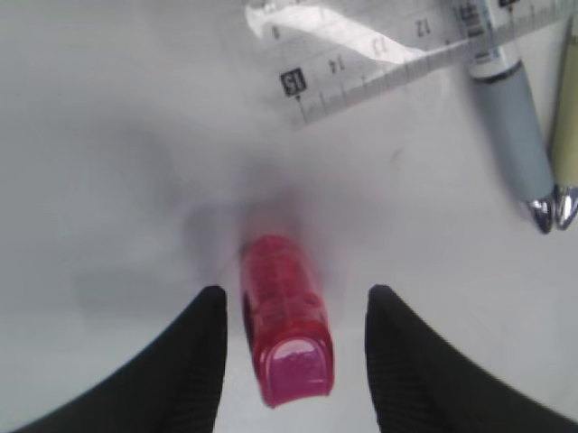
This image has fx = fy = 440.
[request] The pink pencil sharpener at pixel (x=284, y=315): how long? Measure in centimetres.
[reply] Looks like 4.2 cm.
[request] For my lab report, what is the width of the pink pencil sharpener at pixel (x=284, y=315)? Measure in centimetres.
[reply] roughly 2.0 cm
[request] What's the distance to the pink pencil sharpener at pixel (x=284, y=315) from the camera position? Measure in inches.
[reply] 3.9 in from the camera.
